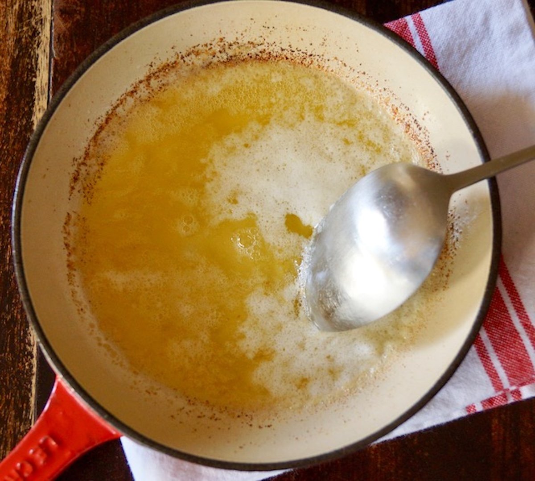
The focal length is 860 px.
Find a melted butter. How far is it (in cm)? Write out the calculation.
Pixel: (229, 232)
Edges: (197, 398), (261, 64)
Apparent span = √((261 − 197)² + (398 − 64)²) = 340 px
Real span ≈ 14.5 cm
Depth = focal length × real span ÷ apparent span = 860 × 14.5 ÷ 340 = 36.7 cm
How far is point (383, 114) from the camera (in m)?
0.38
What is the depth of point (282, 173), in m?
0.37
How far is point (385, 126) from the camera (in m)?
0.38
